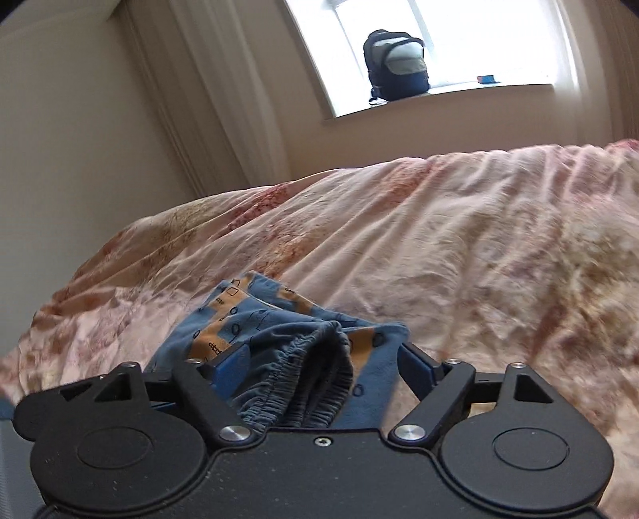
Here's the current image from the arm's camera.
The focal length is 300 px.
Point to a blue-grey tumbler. I can't see the blue-grey tumbler here.
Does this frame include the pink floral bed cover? yes
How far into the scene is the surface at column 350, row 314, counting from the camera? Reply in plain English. Approximately 25.1 centimeters.
